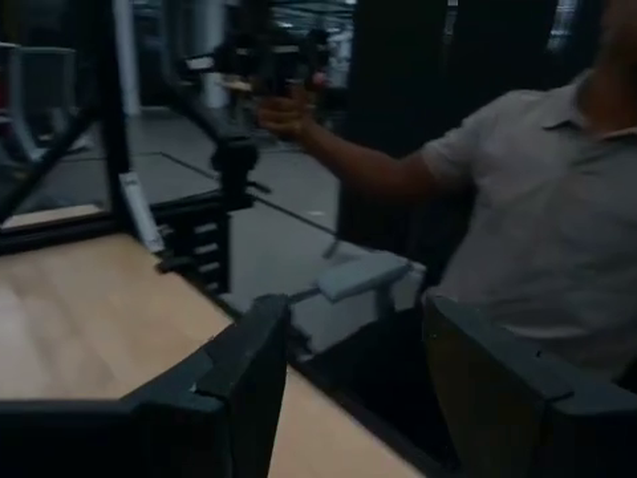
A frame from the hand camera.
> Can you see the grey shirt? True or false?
True
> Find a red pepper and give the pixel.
No red pepper visible
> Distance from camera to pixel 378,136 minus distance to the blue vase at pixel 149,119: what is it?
Not in this picture
